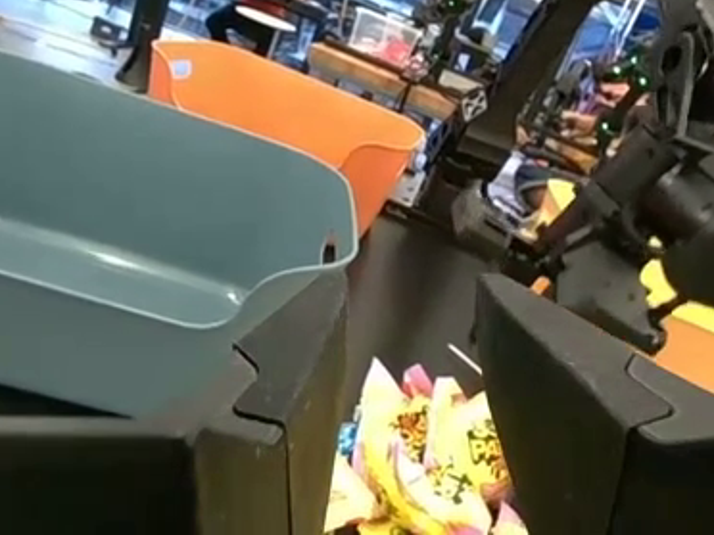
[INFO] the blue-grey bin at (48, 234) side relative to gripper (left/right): Left
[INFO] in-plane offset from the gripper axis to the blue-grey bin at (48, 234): Left 22 cm / down 11 cm
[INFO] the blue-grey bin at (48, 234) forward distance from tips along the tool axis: 29 cm
